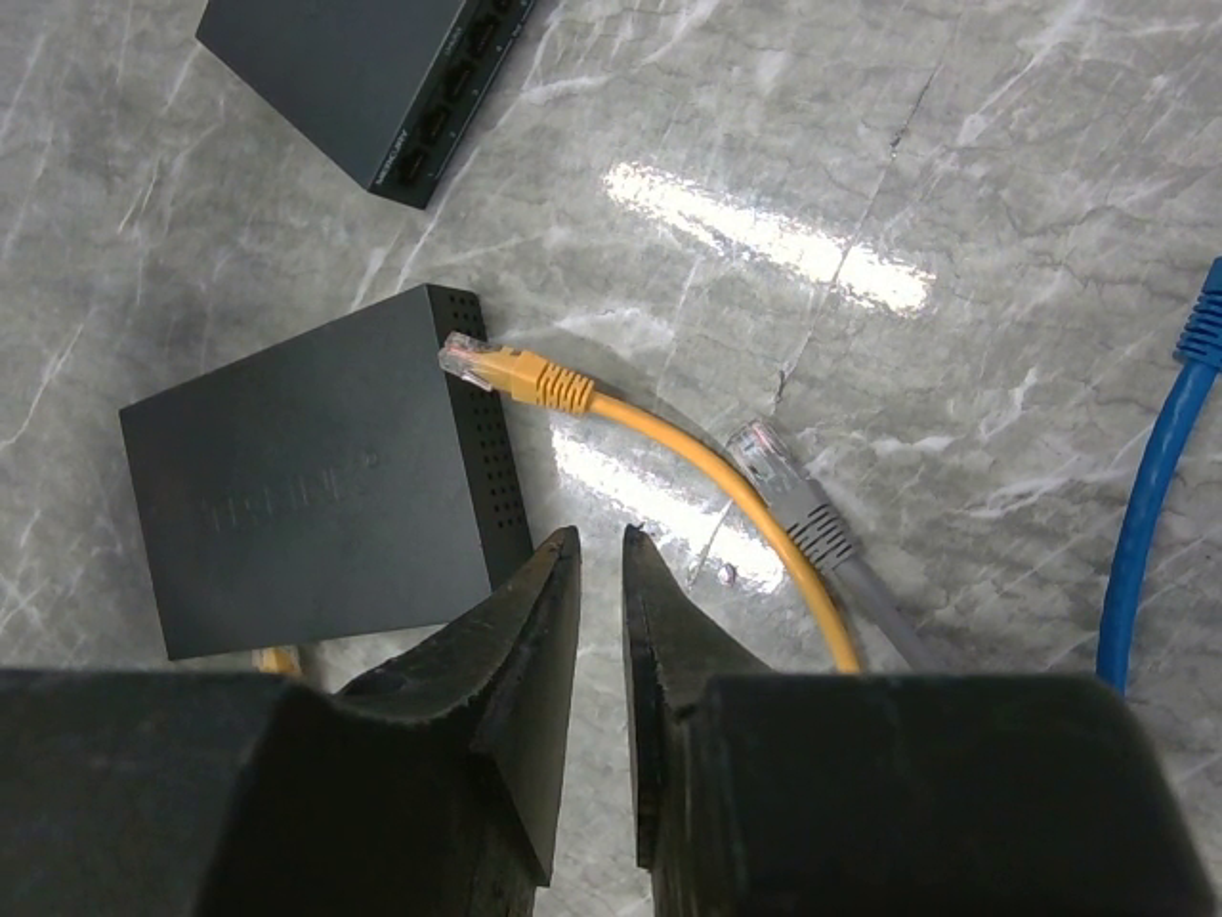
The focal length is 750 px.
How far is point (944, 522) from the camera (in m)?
0.185
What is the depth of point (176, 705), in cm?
3.3
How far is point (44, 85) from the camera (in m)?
0.336
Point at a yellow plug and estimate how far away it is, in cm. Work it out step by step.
Pixel: (531, 381)
Endpoints: (441, 350), (592, 398)
Span in the image = sqrt((592 - 441)^2 + (398 - 350)^2) = 158 px
Real span: about 4.4 cm
Depth = focal length * real span / span in the image = 750 * 4.4 / 158 = 20.9 cm
